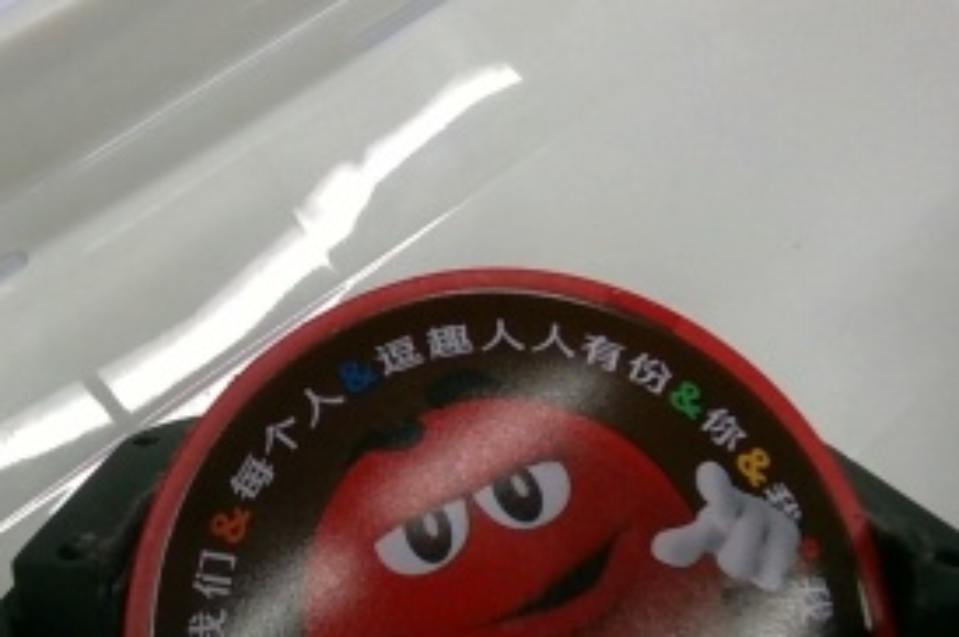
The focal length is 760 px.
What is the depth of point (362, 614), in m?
0.067
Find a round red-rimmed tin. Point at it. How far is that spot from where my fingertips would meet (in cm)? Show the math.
Where the fingertips would meet: pixel (463, 470), depth: about 11.4 cm
Round red-rimmed tin: pixel (292, 628), depth: about 6.7 cm
Ahead = object depth - fingertip depth = 6.7 - 11.4 = -4.7 cm
Right of the fingertips: about -1.9 cm
Down from the fingertips: about 1.1 cm
Straight-line distance = sqrt(ahead^2 + right^2 + down^2) = sqrt((-4.7)^2 + (-1.9)^2 + 1.1^2) = 5.2 cm
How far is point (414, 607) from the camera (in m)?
0.067
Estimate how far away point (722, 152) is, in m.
0.169
